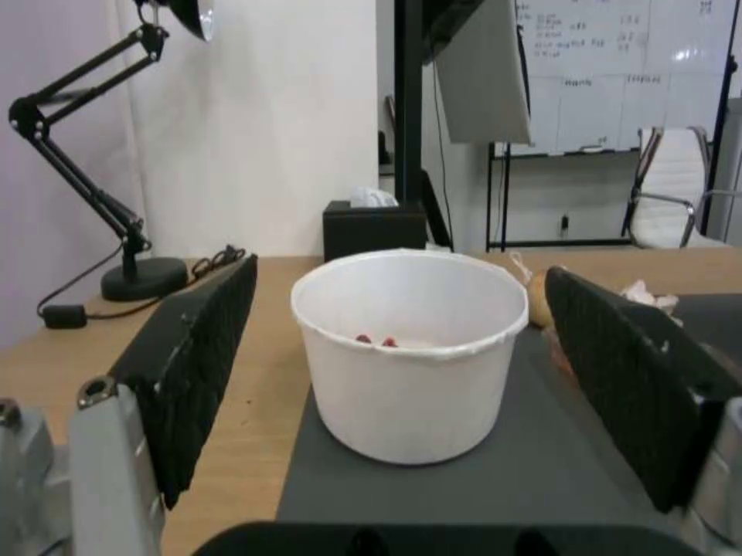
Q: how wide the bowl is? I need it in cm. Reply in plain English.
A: The breadth of the bowl is about 17.2 centimeters.
